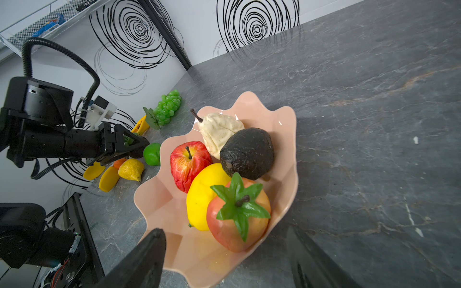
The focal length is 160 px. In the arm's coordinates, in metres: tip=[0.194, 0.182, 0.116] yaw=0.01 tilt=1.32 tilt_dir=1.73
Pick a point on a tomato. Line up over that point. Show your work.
Tomato: at (237, 214)
Where the gripper would land: (280, 271)
Error right in the image: about -0.002 m
Error up in the image: about 0.021 m
Image right, in the arm's axes = (cos(yaw), sin(yaw)) = (cos(0.01), sin(0.01)) = (1.000, 0.010)
Image up, in the arm's axes = (-sin(yaw), cos(yaw)) = (-0.010, 1.000)
Move = error right * image right + error up * image up = -0.002 * (1.000, 0.010) + 0.021 * (-0.010, 1.000) = (-0.002, 0.021) m
New position = tip + move = (0.194, 0.182) + (-0.002, 0.021) = (0.192, 0.203) m
Length of the move = sqrt((-0.002)^2 + 0.021^2) = 0.021 m
Lined up already (within 0.02 m)? 0.021 >= 0.02, so no
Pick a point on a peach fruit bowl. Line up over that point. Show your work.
Peach fruit bowl: at (160, 199)
Where the gripper would land: (280, 271)
Error right in the image: about -0.156 m
Error up in the image: about 0.095 m
Image right, in the arm's axes = (cos(yaw), sin(yaw)) = (cos(0.01), sin(0.01)) = (1.000, 0.010)
Image up, in the arm's axes = (-sin(yaw), cos(yaw)) = (-0.010, 1.000)
Move = error right * image right + error up * image up = -0.156 * (1.000, 0.010) + 0.095 * (-0.010, 1.000) = (-0.157, 0.093) m
New position = tip + move = (0.194, 0.182) + (-0.157, 0.093) = (0.037, 0.275) m
Length of the move = sqrt((-0.157)^2 + 0.093^2) = 0.182 m
Lined up already (within 0.02 m)? 0.182 >= 0.02, so no
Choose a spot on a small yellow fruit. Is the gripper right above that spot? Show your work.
Small yellow fruit: at (131, 169)
Where the gripper would land: (280, 271)
Error right in the image: about -0.307 m
Error up in the image: about 0.214 m
Image right, in the arm's axes = (cos(yaw), sin(yaw)) = (cos(0.01), sin(0.01)) = (1.000, 0.010)
Image up, in the arm's axes = (-sin(yaw), cos(yaw)) = (-0.010, 1.000)
Move = error right * image right + error up * image up = -0.307 * (1.000, 0.010) + 0.214 * (-0.010, 1.000) = (-0.309, 0.211) m
New position = tip + move = (0.194, 0.182) + (-0.309, 0.211) = (-0.115, 0.393) m
Length of the move = sqrt((-0.309)^2 + 0.211^2) = 0.374 m
Lined up (within 0.02 m)? 0.374 >= 0.02, so no
